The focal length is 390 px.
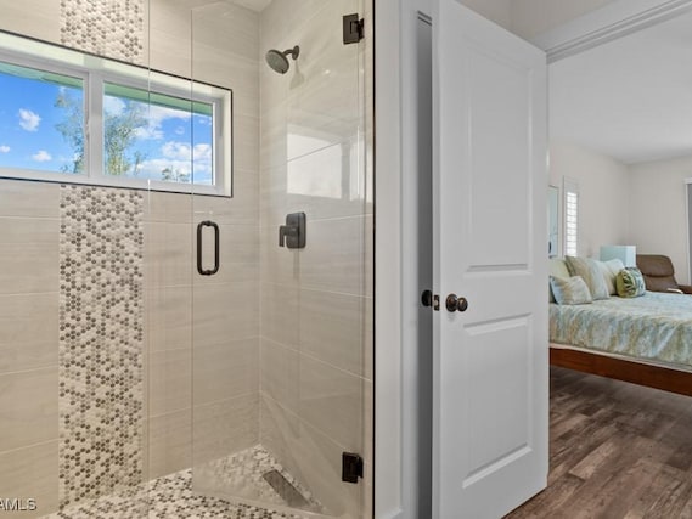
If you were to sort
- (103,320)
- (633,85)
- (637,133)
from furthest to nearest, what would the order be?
(637,133) → (633,85) → (103,320)

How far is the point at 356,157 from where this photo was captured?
1457mm

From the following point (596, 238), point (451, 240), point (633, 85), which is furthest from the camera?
point (596, 238)

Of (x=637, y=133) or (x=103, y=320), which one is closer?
(x=103, y=320)

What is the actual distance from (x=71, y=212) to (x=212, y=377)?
964mm

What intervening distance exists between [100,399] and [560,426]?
8.79 ft

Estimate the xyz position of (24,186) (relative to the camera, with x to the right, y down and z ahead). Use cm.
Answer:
(-130, -30, 156)

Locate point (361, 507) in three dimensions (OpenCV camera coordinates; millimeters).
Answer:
(57, 911, 1431)

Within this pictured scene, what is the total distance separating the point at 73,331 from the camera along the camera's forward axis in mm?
1668

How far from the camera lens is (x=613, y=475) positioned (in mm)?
1996

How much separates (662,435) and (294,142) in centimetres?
282

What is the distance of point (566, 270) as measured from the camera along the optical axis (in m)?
3.82

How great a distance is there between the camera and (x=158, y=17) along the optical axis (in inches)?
71.6

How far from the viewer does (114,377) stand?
5.79ft

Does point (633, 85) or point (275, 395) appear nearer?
point (275, 395)

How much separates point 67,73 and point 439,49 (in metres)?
1.61

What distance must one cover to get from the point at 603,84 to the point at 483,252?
9.90 ft

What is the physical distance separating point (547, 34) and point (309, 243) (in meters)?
1.47

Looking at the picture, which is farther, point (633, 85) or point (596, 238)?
point (596, 238)

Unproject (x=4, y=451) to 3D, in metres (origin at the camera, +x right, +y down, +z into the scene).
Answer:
(-1.36, 0.76, 1.53)

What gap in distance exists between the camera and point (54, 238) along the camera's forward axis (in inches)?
63.4

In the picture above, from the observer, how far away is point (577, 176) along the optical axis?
17.2ft

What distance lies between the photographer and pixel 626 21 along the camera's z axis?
1.59 metres
